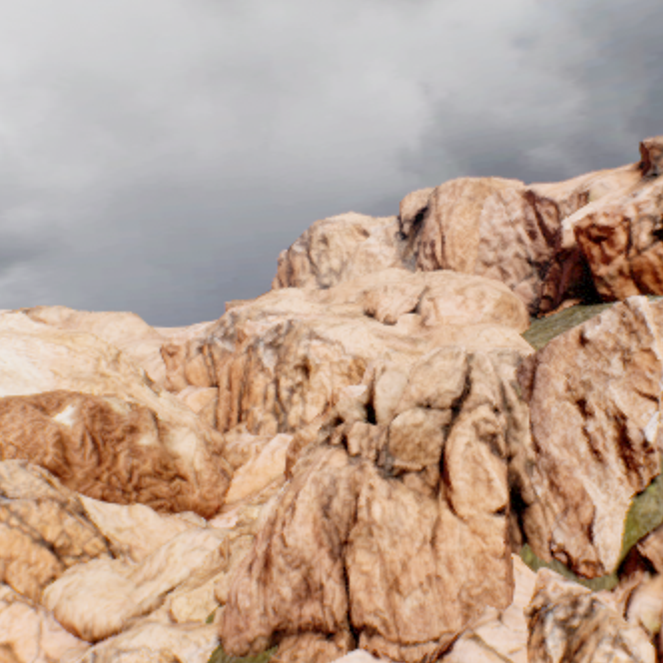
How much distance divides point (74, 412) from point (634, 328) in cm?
3792

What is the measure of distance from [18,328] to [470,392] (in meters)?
49.8

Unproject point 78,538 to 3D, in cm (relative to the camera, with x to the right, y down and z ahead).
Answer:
(-1437, 1188, 4087)

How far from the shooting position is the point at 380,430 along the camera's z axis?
24.9 meters

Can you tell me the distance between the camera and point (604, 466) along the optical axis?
65.6 ft

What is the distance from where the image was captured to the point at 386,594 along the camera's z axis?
69.9 ft

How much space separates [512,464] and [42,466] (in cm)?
3272

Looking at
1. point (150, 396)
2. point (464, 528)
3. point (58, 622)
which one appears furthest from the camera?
point (150, 396)

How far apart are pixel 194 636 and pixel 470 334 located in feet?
167

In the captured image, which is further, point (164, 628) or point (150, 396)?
point (150, 396)

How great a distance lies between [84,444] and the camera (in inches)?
1801

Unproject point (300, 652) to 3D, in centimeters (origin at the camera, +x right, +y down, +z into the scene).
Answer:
(-81, 1039, 2223)

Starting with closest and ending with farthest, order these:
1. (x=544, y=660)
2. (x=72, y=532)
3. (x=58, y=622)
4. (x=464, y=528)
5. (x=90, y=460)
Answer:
1. (x=544, y=660)
2. (x=464, y=528)
3. (x=58, y=622)
4. (x=72, y=532)
5. (x=90, y=460)

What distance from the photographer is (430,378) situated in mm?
23235

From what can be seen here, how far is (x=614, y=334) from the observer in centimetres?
2103

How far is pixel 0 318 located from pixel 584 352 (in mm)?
55230

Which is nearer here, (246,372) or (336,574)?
(336,574)

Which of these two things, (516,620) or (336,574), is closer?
(516,620)

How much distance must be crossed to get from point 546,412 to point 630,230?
196 ft

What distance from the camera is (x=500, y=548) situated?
63.4 ft

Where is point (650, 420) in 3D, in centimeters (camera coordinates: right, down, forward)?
(992, 275, 1898)

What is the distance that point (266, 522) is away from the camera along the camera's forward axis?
86.8ft

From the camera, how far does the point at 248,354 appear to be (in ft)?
255
